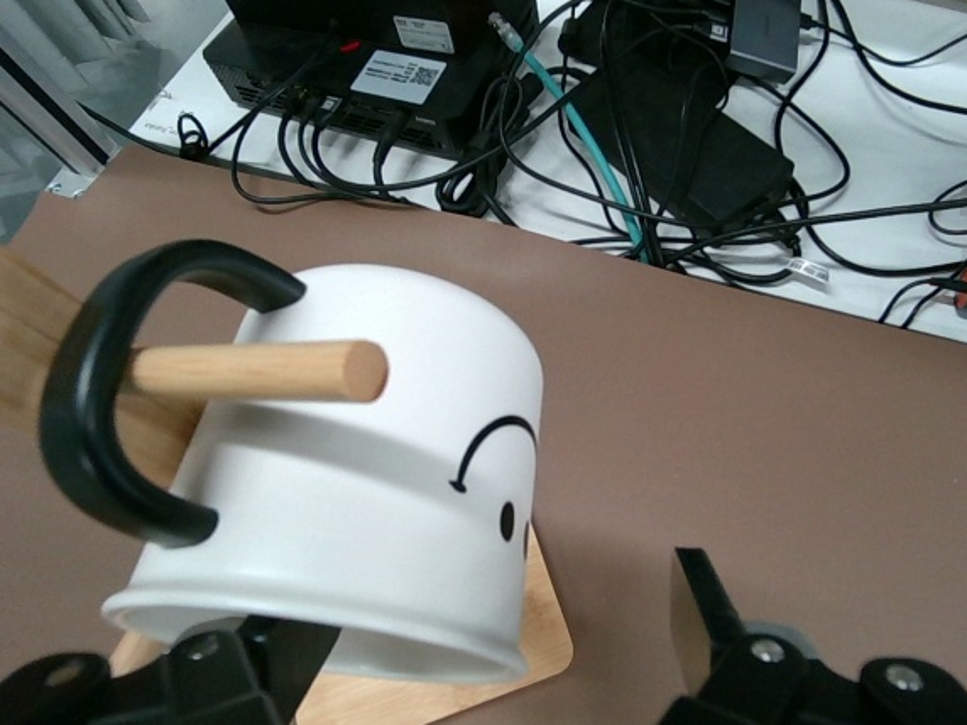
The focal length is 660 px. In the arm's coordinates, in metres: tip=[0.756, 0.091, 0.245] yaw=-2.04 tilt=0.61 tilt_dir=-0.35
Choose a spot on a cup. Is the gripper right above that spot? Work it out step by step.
Cup: at (374, 472)
Going straight down, the gripper lands at: (505, 591)
Offset right in the picture ~ -0.021 m
Offset up in the picture ~ 0.016 m
Picture right, in the arm's axes = (cos(yaw), sin(yaw)) = (cos(-2.04), sin(-2.04)) = (-0.452, -0.892)
Picture up, in the arm's axes = (-sin(yaw), cos(yaw)) = (0.892, -0.452)
Move = offset right * picture right + offset up * picture up = -0.021 * (-0.452, -0.892) + 0.016 * (0.892, -0.452) = (0.024, 0.012) m
Target = tip + move = (0.756, 0.091) + (0.024, 0.012) = (0.780, 0.103) m
Length of the move = sqrt(0.024**2 + 0.012**2) = 0.027 m
Lined up (within 0.02 m)? 0.027 >= 0.02, so no
